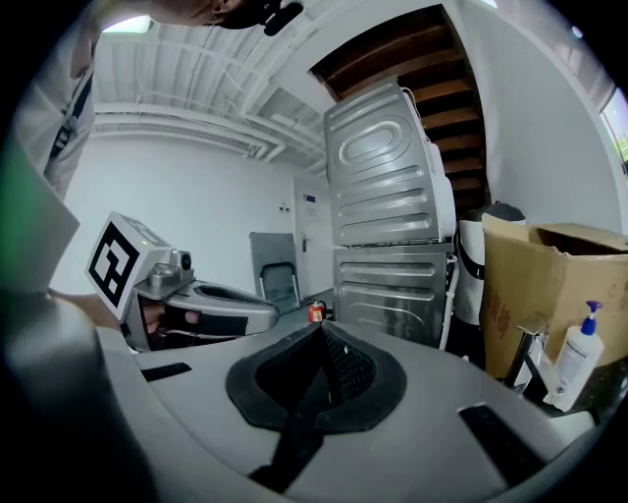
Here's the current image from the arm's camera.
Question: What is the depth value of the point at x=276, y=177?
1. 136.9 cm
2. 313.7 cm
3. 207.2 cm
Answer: 3

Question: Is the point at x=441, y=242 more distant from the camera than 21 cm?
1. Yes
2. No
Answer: 1

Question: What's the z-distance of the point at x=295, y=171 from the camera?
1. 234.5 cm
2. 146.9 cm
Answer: 1

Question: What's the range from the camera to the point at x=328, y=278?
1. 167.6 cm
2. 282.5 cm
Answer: 2

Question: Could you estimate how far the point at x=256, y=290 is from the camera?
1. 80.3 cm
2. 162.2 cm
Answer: 2

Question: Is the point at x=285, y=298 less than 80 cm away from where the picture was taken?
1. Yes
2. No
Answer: 2

